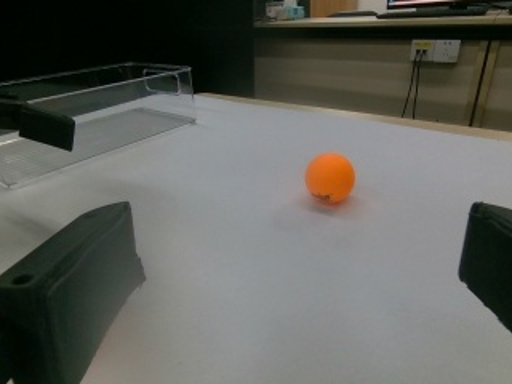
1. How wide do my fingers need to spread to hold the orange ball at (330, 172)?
I'd say 1.4 inches.
